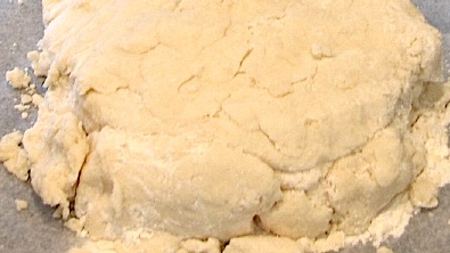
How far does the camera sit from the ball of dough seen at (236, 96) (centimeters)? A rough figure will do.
Roughly 71 centimeters.
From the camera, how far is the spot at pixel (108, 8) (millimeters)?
Depth: 755 millimeters.
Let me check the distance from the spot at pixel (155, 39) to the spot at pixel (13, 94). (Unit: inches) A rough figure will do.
They're about 3 inches apart.
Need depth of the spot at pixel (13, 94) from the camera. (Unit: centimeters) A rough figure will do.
About 75 centimeters.
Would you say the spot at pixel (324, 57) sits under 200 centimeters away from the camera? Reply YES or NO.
YES
